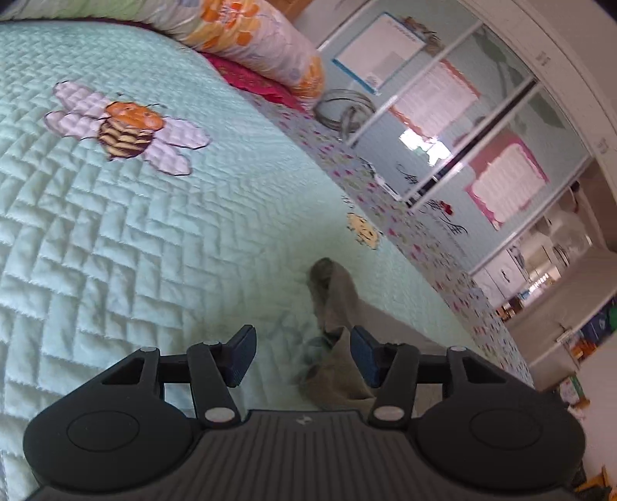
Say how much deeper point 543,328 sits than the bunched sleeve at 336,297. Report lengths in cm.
Around 180.4 centimeters, I think.

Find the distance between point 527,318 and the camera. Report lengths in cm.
About 245.0 centimeters.

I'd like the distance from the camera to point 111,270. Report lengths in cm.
It's about 12.8 centimeters away.

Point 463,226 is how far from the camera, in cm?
The camera is 190.1 centimeters from point 463,226.

